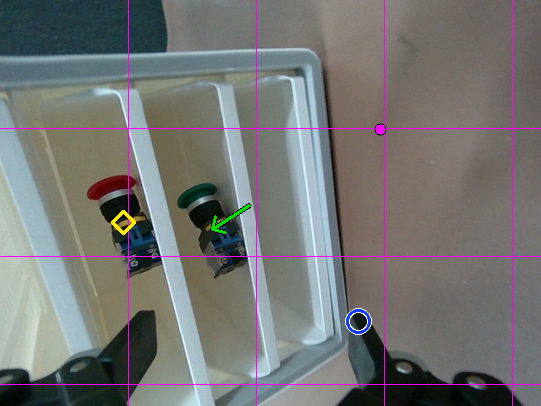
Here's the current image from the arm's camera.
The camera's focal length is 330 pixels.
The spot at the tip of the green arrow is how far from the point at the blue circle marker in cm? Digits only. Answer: 16.5
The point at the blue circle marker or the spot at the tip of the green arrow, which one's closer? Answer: point at the blue circle marker
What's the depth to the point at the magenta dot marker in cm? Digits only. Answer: 24.1
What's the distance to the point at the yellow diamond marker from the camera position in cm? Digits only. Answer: 25.8
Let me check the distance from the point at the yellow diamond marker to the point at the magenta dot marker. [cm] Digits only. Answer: 21.0
